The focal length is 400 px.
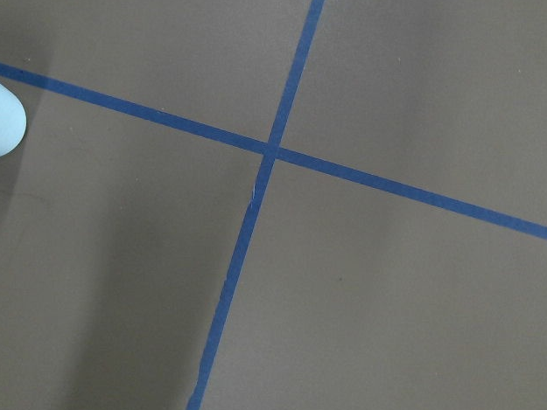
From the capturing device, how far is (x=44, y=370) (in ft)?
1.049

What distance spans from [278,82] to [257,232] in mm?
126

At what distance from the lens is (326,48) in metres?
0.336

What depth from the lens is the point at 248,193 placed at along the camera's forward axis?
330 millimetres

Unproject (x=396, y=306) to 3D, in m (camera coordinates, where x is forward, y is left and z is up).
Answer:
(0.331, -0.101, -0.083)

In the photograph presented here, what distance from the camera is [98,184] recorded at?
0.326 m

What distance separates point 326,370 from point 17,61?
0.355 metres

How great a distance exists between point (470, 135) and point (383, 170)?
8.0 centimetres

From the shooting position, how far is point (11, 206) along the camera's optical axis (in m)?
0.323

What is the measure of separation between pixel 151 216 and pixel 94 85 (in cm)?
11.7

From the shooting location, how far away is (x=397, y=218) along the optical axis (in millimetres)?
334

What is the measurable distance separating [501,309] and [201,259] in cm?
25.1

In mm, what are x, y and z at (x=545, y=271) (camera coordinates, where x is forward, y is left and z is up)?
(337, -228, -56)

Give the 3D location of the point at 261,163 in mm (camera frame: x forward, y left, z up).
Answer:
(331, 10, 34)

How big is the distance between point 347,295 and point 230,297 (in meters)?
0.095

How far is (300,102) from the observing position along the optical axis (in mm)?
334

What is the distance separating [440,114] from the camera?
0.338m

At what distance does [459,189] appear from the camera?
336mm
